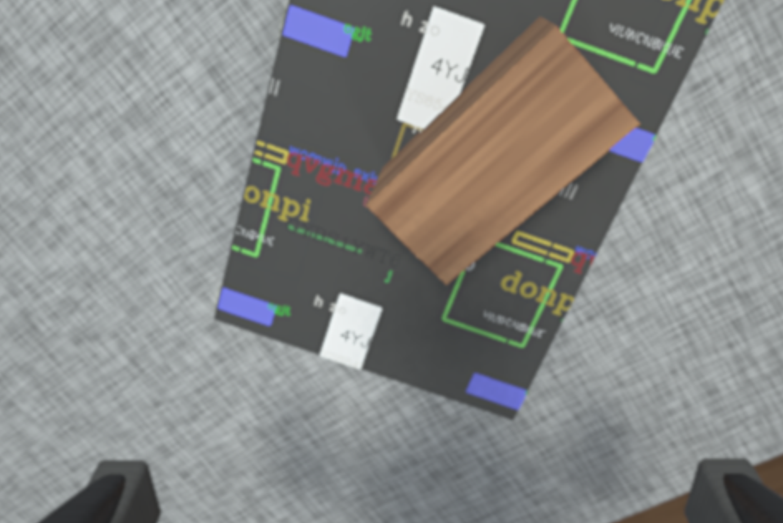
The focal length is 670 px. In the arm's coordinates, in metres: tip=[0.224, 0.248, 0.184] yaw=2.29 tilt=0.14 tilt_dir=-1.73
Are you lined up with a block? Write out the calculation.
Block: at (498, 151)
Where the gripper would land: (444, 238)
Offset right in the picture ≈ 0.016 m
Offset up in the picture ≈ 0.043 m
Picture right, in the arm's axes = (cos(yaw), sin(yaw)) = (cos(2.29), sin(2.29)) = (-0.659, 0.752)
Picture up, in the arm's axes = (-sin(yaw), cos(yaw)) = (-0.752, -0.659)
Move = offset right × picture right + offset up × picture up = 0.016 × (-0.659, 0.752) + 0.043 × (-0.752, -0.659) = (-0.043, -0.016) m
New position = tip + move = (0.224, 0.248) + (-0.043, -0.016) = (0.181, 0.232) m
Length of the move = √((-0.043)² + (-0.016)²) = 0.046 m
Lined up (within 0.02 m)? 0.046 ≥ 0.02, so no
